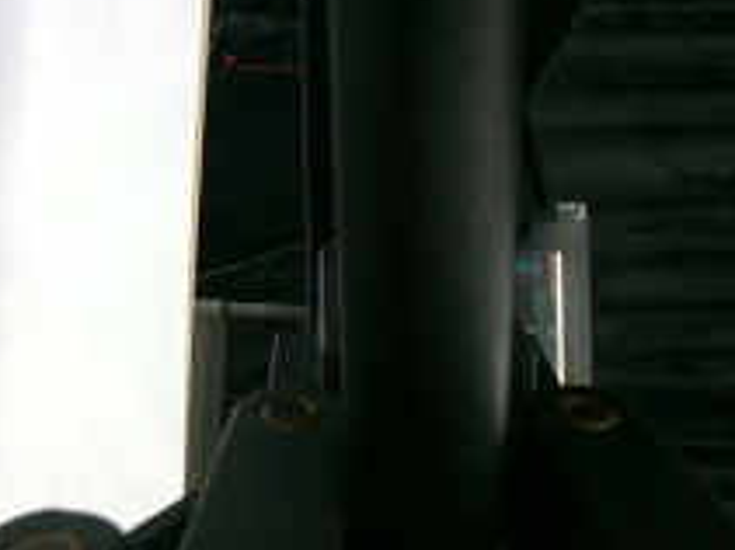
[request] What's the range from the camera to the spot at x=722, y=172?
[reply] 228.2 centimeters
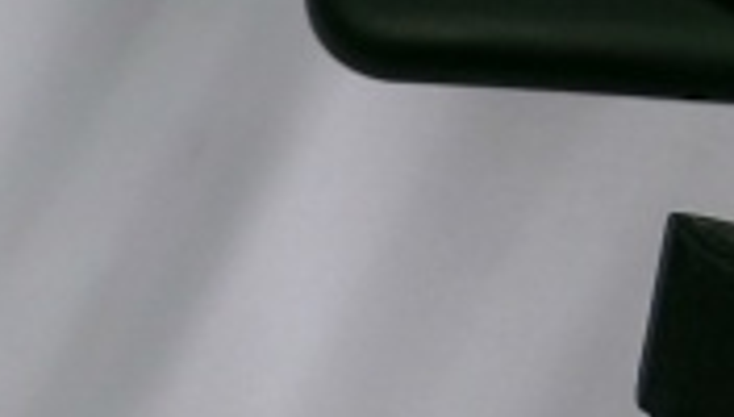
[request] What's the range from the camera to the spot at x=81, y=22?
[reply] 23.2 centimeters
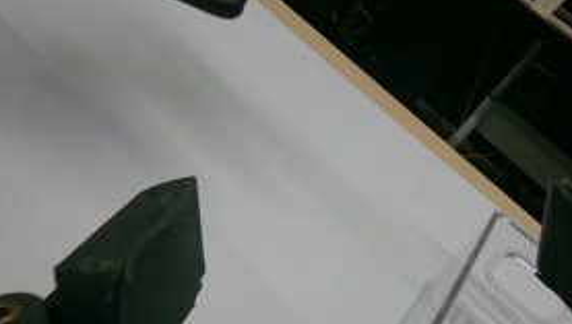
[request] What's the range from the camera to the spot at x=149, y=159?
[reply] 28.2 centimeters
